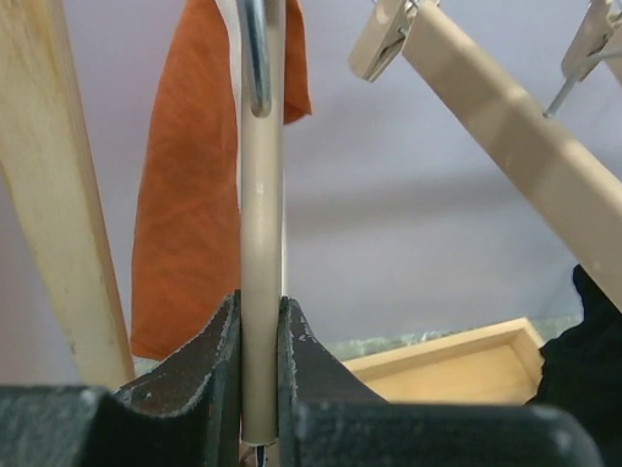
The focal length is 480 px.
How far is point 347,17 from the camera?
358 mm

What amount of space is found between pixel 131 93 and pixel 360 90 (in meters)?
0.182

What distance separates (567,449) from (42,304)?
0.490m

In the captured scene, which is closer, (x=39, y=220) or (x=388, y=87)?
(x=39, y=220)

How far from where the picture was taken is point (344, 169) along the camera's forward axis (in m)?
0.462

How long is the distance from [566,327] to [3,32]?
86.2 cm

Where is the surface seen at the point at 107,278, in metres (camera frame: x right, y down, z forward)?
(-0.061, 0.014, 0.140)

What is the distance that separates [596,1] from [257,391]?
33.5cm

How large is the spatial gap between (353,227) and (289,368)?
0.437m

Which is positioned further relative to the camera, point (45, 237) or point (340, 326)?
point (340, 326)

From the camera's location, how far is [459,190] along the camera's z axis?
1.713 ft

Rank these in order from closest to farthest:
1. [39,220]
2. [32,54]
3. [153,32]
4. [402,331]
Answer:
[32,54]
[39,220]
[153,32]
[402,331]

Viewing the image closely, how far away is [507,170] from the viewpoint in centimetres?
20.7

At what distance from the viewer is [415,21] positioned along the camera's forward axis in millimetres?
250

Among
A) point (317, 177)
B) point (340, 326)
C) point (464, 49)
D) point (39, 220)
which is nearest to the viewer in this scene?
point (39, 220)

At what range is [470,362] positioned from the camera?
0.696 meters

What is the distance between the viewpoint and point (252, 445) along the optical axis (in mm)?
120

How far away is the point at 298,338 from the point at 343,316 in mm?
549

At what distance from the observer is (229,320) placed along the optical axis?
119mm

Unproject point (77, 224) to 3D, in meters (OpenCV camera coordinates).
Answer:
(-0.059, -0.002, 0.119)

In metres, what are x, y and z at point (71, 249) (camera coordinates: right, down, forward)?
(-0.064, 0.004, 0.124)

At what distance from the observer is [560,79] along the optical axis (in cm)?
45.0

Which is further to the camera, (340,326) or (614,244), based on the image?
(340,326)
